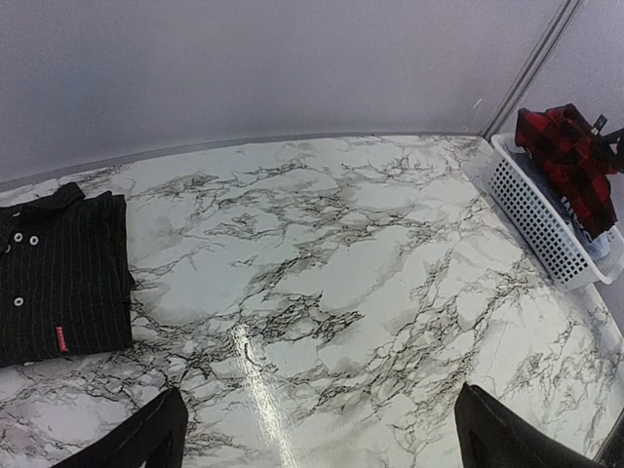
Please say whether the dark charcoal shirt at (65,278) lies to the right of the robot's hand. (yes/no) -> no
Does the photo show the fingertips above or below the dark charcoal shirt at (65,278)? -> below
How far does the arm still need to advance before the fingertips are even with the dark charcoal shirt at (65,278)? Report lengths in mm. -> 178 millimeters
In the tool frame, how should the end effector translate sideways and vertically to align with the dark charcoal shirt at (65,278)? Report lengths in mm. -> 275 millimeters to the left, 68 millimeters down
